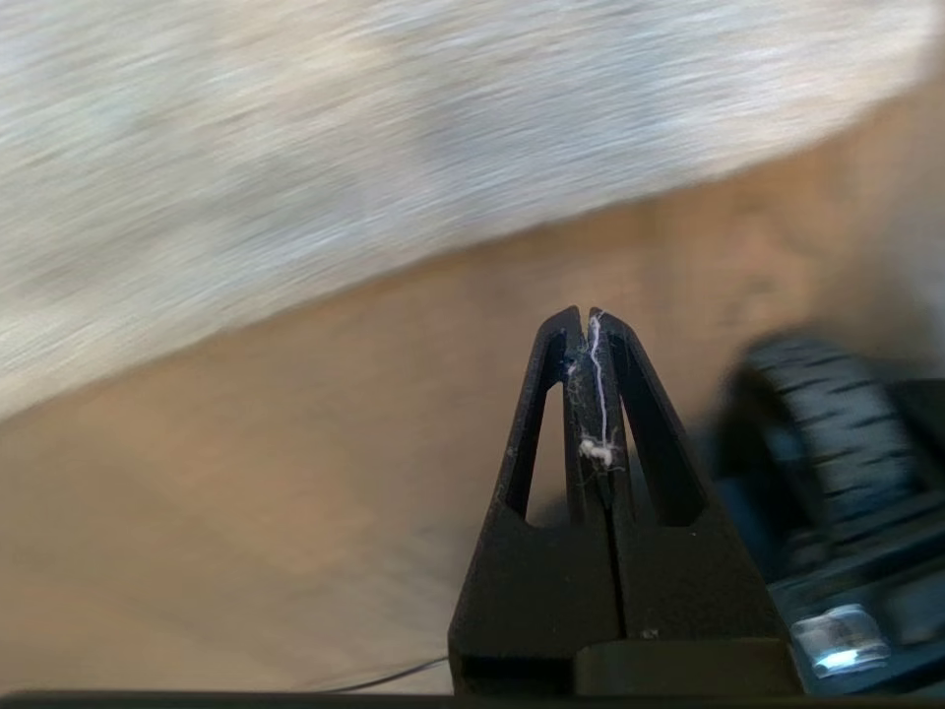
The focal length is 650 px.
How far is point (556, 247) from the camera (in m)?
0.371
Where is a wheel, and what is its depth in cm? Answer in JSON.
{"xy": [832, 441], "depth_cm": 38.4}
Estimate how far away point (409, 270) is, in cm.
34.8
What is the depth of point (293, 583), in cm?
56.7
